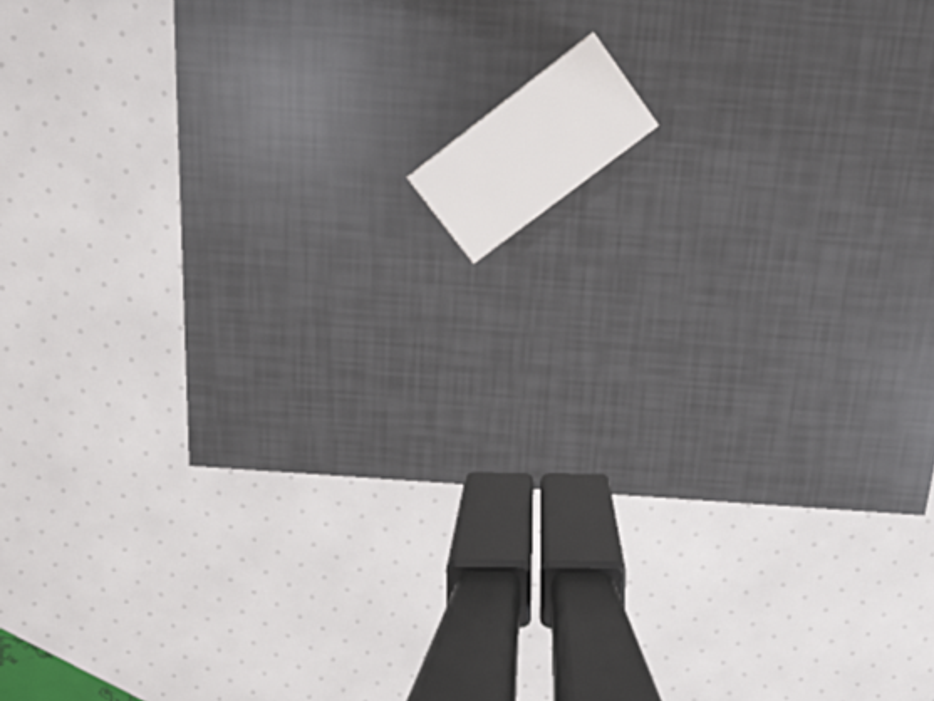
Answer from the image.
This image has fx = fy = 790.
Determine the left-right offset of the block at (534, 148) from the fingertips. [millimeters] Left 3 millimetres
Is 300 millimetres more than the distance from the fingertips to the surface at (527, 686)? No
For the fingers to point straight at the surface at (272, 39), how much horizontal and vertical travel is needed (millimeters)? Left 135 millimetres and up 82 millimetres
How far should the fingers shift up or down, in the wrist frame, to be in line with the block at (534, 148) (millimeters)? Up 31 millimetres
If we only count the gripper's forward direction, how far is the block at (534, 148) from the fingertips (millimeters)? Roughly 276 millimetres
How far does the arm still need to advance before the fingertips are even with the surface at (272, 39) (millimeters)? Roughly 326 millimetres
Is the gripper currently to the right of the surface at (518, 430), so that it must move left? Yes
